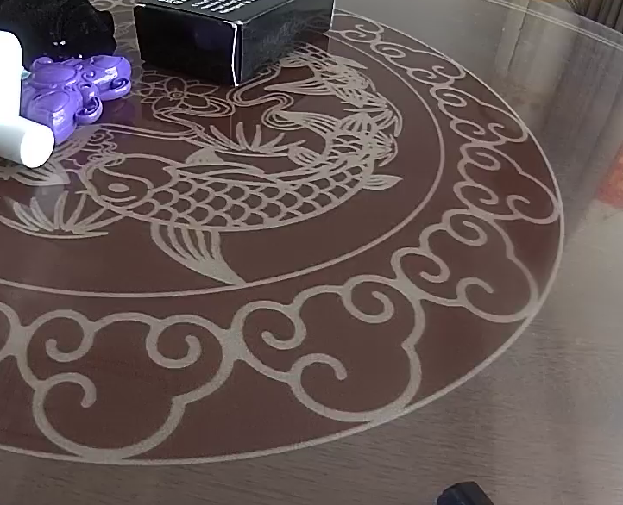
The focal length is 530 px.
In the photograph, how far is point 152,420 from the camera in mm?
118

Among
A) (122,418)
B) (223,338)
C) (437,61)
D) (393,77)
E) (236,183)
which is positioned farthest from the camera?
(437,61)

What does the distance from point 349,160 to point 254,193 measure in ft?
0.143

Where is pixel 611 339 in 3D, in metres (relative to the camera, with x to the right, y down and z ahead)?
(0.107, 0.026, 0.164)

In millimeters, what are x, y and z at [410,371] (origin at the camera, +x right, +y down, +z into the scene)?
(28, 32, 141)

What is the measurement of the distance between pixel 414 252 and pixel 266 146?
0.072 m

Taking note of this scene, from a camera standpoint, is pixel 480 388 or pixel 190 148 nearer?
pixel 480 388

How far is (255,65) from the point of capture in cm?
23.9

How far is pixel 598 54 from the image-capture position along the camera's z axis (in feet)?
1.334

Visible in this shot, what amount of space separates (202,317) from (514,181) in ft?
0.490

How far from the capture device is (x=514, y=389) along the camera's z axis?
0.142 meters

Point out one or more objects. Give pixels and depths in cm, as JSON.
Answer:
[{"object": "purple toy", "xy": [73, 89], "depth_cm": 18.9}, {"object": "black box", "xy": [237, 16], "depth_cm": 21.6}]

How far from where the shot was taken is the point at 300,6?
253mm

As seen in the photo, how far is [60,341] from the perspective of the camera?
129mm

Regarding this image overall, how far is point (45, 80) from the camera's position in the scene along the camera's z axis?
0.616 ft

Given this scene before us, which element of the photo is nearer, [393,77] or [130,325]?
[130,325]

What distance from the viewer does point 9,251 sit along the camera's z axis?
0.149m
